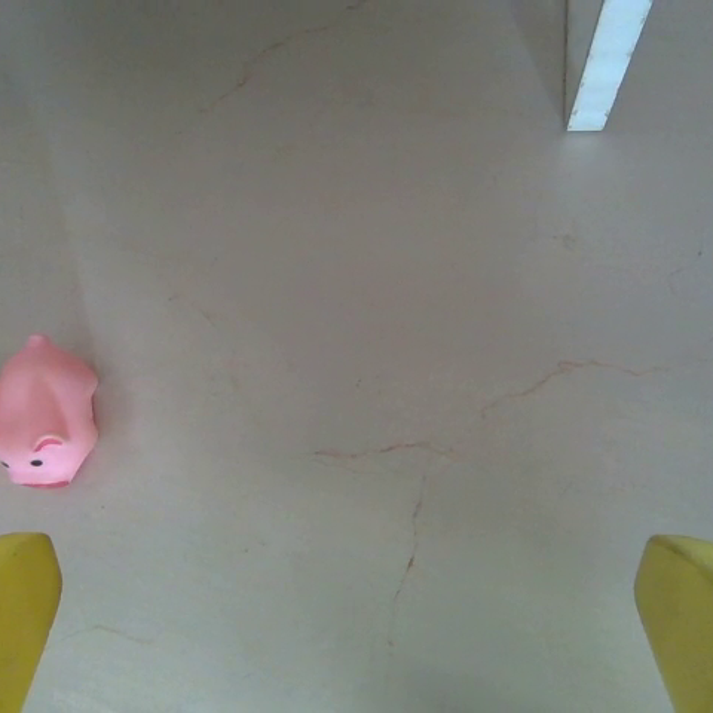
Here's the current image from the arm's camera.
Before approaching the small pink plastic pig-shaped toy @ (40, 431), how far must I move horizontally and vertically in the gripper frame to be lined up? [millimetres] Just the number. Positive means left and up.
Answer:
[95, -30]
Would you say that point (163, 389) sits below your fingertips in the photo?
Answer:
no
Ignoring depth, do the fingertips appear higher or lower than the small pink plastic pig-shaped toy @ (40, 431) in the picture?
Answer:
lower
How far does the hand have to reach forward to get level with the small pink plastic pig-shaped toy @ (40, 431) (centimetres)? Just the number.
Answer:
8.1
